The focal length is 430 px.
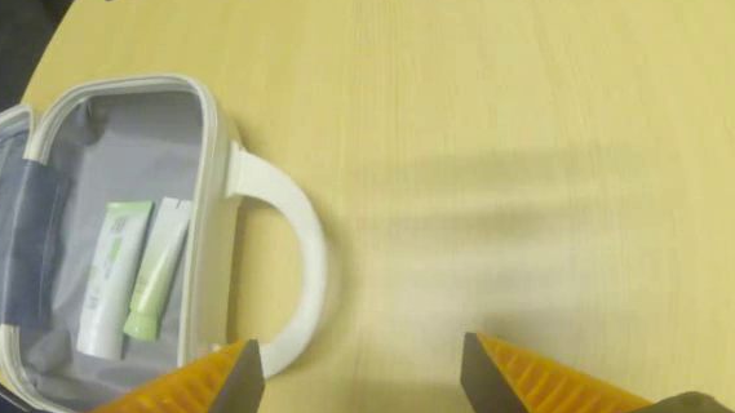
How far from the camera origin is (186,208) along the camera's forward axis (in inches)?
10.54

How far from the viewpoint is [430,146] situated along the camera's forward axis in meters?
0.26

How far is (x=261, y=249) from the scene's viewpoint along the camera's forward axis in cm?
25.7

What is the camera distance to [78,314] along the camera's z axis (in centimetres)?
26.6

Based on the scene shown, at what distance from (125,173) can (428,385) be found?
274 mm

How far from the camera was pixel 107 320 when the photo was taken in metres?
0.24

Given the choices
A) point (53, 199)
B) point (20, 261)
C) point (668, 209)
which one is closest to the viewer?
point (668, 209)

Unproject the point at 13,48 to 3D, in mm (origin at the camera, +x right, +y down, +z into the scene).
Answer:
(-782, -399, 634)

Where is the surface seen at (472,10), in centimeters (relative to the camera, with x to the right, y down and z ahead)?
(8.1, -16.6, 28.3)

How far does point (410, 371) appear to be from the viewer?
216mm

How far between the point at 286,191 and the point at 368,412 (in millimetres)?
148

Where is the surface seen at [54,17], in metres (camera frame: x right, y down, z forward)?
(-0.744, -0.517, 0.717)

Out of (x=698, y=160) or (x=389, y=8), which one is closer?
(x=698, y=160)

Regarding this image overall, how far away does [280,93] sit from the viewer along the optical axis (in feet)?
0.99

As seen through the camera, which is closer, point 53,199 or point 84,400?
point 84,400

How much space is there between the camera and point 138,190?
0.933 ft

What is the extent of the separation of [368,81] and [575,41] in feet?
0.50

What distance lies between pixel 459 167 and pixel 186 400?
0.665 feet

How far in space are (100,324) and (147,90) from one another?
189mm

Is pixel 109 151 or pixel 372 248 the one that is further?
pixel 109 151

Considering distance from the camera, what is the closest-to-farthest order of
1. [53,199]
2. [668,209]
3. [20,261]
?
[668,209], [20,261], [53,199]

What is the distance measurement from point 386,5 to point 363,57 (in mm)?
62

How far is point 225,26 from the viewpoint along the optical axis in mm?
348
